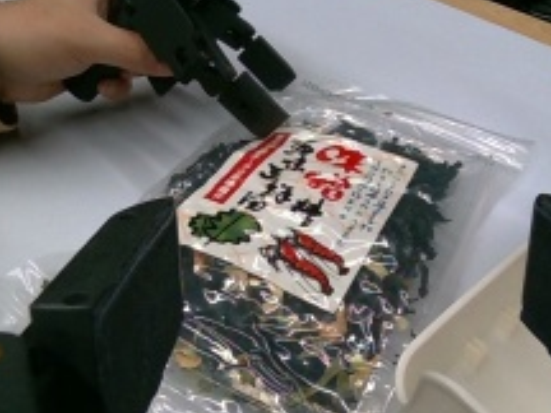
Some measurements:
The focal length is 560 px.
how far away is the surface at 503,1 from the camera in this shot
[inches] 65.4 inches
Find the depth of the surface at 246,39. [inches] 15.0 inches
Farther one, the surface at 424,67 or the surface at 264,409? the surface at 424,67
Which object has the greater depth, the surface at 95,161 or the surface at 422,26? the surface at 422,26
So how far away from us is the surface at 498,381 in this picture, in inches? 9.5 inches
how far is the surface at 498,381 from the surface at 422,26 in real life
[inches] 13.3 inches
